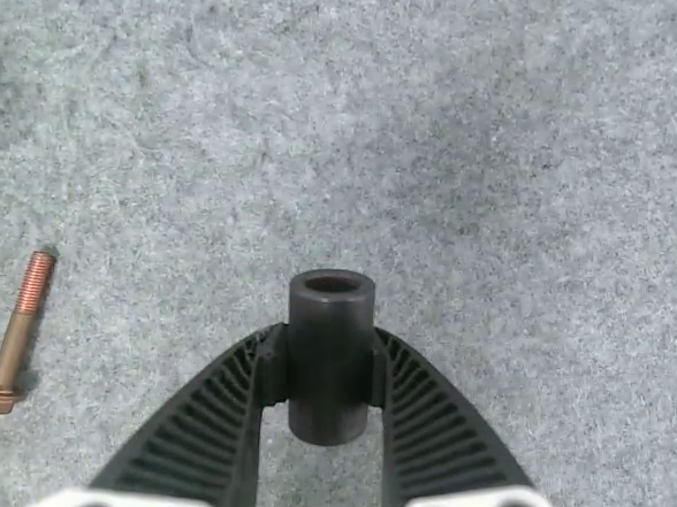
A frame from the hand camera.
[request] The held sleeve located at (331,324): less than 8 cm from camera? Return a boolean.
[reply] false
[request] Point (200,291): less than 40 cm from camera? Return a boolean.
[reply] true
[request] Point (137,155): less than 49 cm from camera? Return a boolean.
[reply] true
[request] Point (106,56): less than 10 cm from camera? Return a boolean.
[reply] false
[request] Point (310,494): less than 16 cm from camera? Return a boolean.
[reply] false
